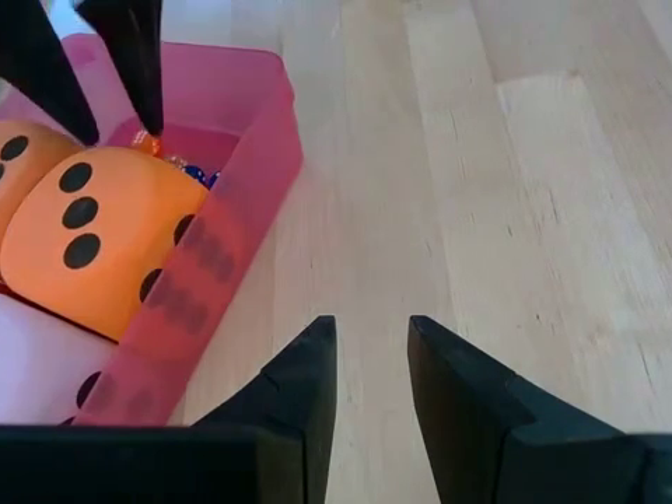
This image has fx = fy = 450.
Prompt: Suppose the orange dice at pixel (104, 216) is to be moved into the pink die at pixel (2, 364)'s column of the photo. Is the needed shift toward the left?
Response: yes

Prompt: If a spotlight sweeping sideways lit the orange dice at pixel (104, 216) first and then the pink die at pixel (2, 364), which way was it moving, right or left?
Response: left

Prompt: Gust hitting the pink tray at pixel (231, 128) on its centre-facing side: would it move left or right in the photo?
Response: left

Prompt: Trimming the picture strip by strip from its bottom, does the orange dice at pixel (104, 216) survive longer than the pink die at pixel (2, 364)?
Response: yes

